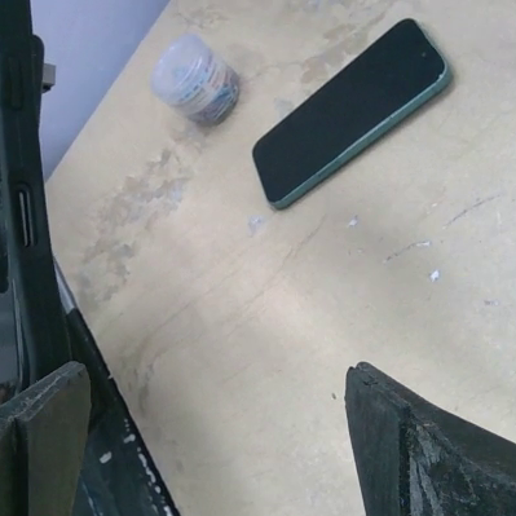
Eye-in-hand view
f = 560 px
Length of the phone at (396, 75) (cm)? 14.3 cm
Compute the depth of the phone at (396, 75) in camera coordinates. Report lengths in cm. 36.9 cm
